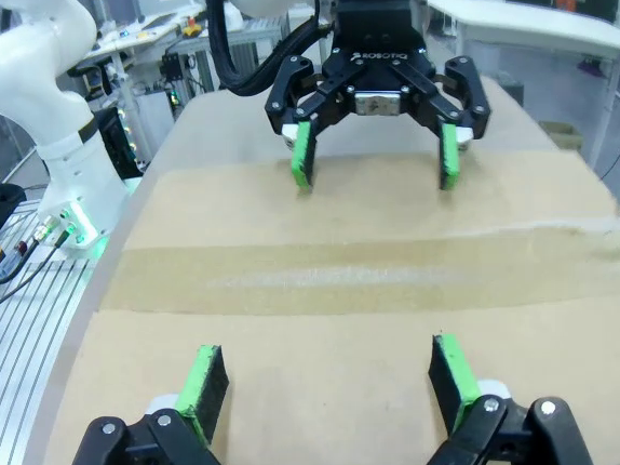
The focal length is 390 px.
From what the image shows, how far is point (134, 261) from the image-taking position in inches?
8.65

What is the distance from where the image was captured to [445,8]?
131.5cm

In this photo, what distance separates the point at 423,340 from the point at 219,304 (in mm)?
102

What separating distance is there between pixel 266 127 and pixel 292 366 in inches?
18.10

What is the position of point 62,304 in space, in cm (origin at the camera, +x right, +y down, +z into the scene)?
(-39.5, 11.3, 53.2)

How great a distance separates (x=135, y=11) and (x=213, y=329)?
214.91 inches

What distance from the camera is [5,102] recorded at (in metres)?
0.41

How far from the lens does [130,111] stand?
1.99 meters

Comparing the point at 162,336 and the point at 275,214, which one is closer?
the point at 162,336

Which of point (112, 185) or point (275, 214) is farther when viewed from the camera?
point (112, 185)

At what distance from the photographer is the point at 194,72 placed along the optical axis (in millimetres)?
2060

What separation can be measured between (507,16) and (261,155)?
1.36 m

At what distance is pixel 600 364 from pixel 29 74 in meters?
0.66

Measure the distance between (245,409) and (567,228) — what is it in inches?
8.38

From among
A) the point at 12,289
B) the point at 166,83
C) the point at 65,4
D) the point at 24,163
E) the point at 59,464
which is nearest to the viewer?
the point at 59,464

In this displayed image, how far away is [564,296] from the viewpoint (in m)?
0.18

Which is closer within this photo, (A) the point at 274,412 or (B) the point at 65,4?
(A) the point at 274,412

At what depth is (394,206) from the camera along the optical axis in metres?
0.24

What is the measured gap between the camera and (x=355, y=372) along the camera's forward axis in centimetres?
16.3

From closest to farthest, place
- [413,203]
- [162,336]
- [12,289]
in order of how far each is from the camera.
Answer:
1. [162,336]
2. [413,203]
3. [12,289]

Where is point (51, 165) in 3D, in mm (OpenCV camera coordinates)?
(-424, -110, 541)

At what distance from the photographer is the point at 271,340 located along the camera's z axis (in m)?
0.18

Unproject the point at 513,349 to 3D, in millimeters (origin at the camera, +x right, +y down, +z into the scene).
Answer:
(95, 55, 161)
